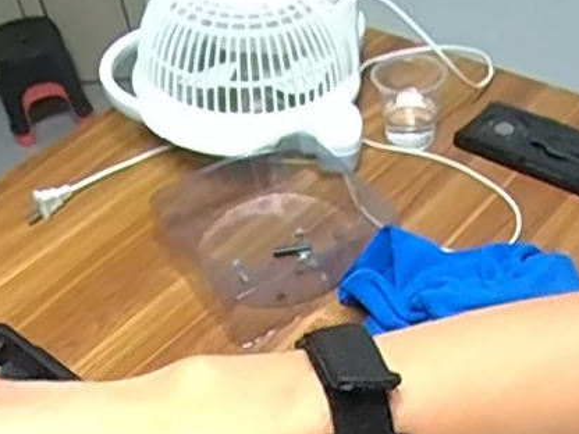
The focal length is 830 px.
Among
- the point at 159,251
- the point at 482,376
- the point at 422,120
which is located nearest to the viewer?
the point at 482,376

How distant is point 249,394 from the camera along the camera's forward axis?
279 mm

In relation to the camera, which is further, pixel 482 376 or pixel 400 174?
pixel 400 174

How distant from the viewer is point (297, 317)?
674 millimetres

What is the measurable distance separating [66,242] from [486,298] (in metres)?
0.41

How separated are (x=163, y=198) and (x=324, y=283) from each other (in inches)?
6.51

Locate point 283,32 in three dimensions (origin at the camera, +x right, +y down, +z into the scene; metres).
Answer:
(-0.005, -0.174, 0.804)

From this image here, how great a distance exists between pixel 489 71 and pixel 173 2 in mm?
359

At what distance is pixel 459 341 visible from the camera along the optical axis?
0.29m

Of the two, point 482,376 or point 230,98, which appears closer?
point 482,376

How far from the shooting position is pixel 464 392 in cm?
27.9

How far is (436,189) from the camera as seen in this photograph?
2.606 ft

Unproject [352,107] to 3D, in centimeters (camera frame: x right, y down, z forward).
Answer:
(6.3, -10.8, 82.9)

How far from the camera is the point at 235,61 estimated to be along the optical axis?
798mm

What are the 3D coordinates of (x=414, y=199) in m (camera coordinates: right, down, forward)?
(0.118, -0.017, 0.785)

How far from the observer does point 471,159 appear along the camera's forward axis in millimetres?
831

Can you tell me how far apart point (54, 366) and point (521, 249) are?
1.199 feet

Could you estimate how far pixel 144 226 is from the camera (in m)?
0.80

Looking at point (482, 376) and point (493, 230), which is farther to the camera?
point (493, 230)

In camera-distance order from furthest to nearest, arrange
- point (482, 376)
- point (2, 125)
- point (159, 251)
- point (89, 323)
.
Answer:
point (2, 125) → point (159, 251) → point (89, 323) → point (482, 376)

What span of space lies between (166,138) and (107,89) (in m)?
0.11

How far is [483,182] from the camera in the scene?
2.591 ft

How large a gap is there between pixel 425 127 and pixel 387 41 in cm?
26.6
